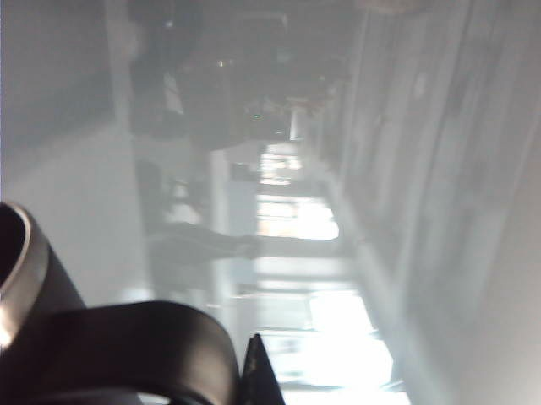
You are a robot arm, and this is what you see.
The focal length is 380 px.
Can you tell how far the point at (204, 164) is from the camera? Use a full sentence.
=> The point at (204, 164) sits 32.6 cm from the camera.
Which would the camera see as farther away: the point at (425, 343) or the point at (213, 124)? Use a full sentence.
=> Of the point at (425, 343) and the point at (213, 124), the camera is farther from the point at (425, 343).
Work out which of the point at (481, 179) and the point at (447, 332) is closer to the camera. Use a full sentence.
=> In the comparison between the point at (481, 179) and the point at (447, 332), the closer to the camera is the point at (481, 179).
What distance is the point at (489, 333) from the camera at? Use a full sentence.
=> Seen from the camera, the point at (489, 333) lies at a depth of 43.6 cm.
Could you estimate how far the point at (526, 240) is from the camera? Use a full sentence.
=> In this image, the depth of the point at (526, 240) is roughly 38.4 cm.
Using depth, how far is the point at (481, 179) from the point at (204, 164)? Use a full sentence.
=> Going straight from the point at (481, 179) to the point at (204, 164) covers 25.2 cm.
